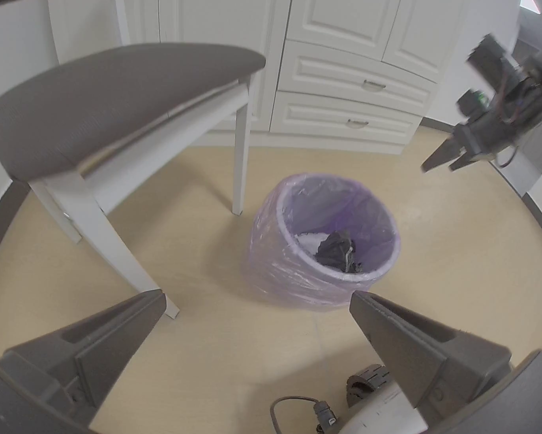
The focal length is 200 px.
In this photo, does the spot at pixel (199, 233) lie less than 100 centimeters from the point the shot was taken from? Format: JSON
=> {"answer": true}
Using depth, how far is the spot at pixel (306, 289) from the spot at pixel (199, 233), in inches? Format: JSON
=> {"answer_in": 14.0}
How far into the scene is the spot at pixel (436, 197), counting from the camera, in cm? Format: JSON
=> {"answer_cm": 85.6}
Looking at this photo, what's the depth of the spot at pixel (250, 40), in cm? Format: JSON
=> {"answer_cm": 50.1}
